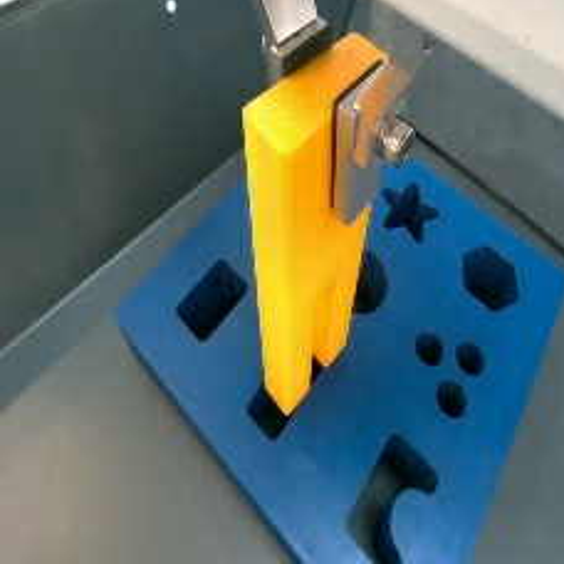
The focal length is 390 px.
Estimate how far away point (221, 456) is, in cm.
21.3
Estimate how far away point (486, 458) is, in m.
0.220
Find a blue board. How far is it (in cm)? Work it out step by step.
Location: (397, 451)
Edge pixels: (241, 486), (496, 220)
Apparent size = √((496 - 241)² + (486 - 220)²) = 368 px
True size ≈ 23.4 cm
Depth = focal length × true size / apparent size = 390 × 23.4 / 368 = 24.8 cm
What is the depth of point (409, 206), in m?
0.323
